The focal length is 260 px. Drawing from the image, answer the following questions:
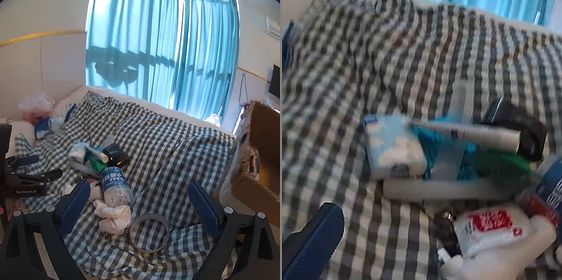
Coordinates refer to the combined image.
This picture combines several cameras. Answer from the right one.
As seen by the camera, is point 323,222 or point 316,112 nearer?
point 323,222

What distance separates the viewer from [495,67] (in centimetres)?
33.1

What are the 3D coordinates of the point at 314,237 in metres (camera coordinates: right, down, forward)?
(-0.040, 0.035, 0.085)

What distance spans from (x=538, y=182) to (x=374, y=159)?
0.484 feet

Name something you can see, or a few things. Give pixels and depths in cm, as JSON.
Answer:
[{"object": "black pouch", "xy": [520, 125], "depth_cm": 23.3}, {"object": "tube", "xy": [482, 134], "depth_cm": 23.6}, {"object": "tissue pack", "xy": [395, 146], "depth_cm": 24.7}, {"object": "red label", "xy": [492, 222], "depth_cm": 21.0}, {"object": "checked cloth", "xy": [418, 70], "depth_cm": 32.6}]

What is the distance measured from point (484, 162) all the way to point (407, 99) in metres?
0.130

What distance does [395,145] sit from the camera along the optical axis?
24.8 cm

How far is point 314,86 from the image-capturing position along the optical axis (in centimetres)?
28.8

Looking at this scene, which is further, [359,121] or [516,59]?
[516,59]

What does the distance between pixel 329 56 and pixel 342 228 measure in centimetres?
28.2

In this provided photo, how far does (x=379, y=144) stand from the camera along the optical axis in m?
0.247

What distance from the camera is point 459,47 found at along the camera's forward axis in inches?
14.21

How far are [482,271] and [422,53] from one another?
0.275 metres

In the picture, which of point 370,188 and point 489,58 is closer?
point 370,188

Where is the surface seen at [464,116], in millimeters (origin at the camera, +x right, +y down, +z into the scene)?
(49, -26, 295)

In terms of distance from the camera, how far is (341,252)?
0.608 feet

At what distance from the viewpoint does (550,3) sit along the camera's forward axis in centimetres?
163.8

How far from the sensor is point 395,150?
0.244 metres
